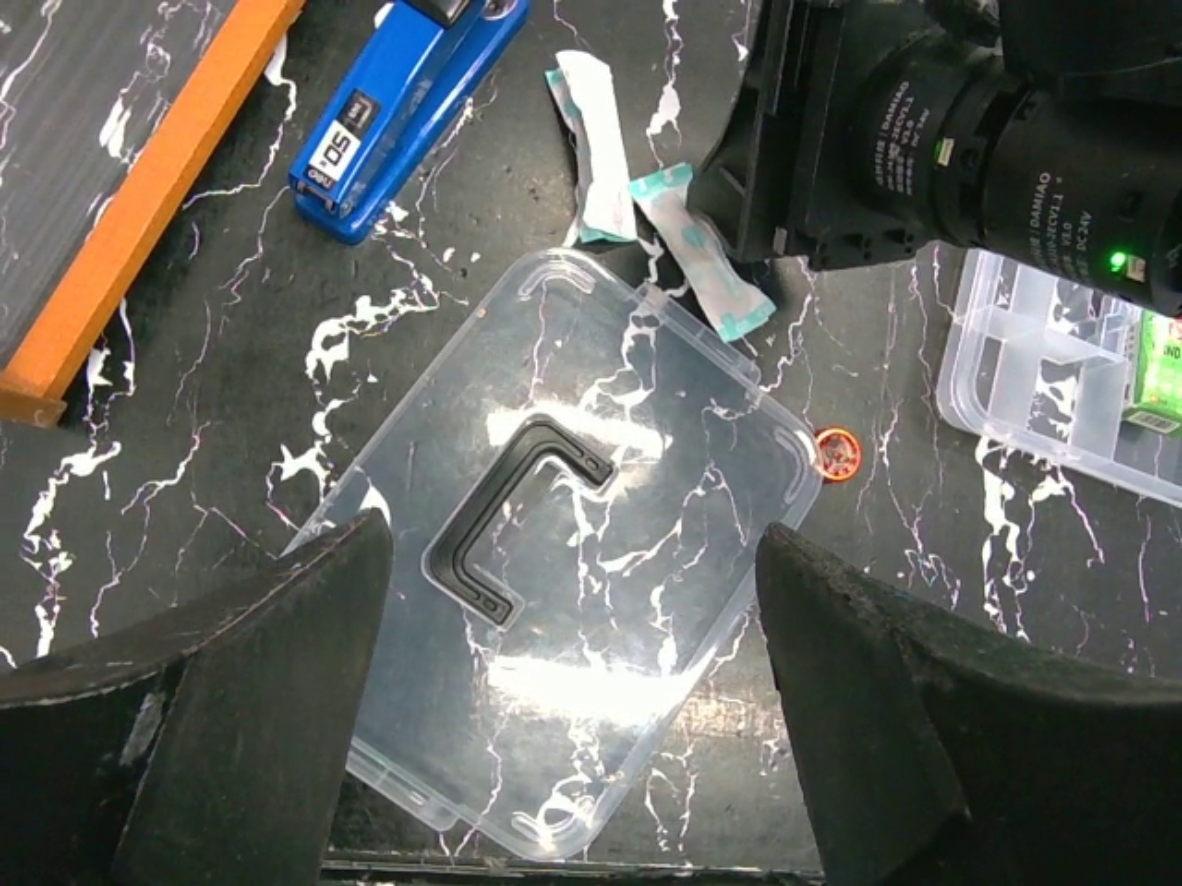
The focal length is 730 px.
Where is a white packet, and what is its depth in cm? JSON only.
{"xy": [735, 309], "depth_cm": 33.9}
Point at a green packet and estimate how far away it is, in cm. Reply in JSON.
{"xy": [1155, 340], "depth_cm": 35.5}
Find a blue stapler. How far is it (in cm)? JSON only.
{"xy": [433, 50], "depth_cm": 28.1}
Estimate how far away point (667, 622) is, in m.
0.322
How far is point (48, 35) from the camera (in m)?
0.296
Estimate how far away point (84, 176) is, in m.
0.294
